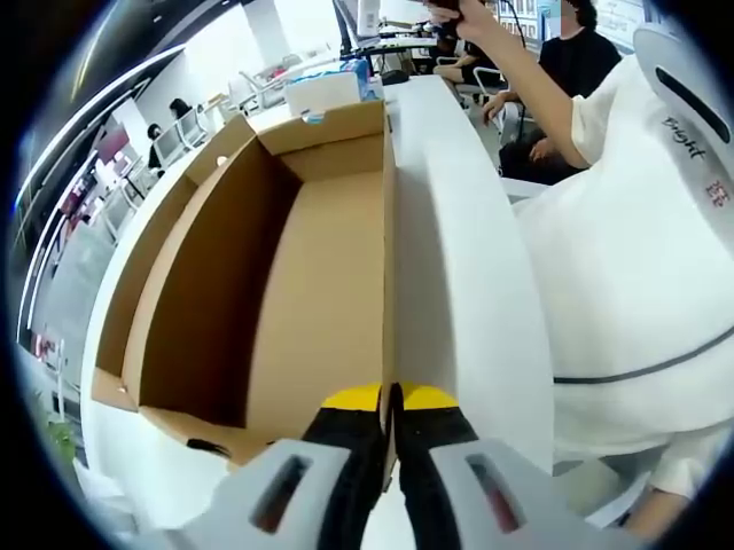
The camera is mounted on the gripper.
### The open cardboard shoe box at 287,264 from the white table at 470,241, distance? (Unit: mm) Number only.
171

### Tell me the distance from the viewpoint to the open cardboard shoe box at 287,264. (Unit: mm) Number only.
219

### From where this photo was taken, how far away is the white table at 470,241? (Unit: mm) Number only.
203

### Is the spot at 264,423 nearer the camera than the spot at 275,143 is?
Yes.

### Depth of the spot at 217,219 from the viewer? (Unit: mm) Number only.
171

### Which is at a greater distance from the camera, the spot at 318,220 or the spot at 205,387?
spot at 318,220

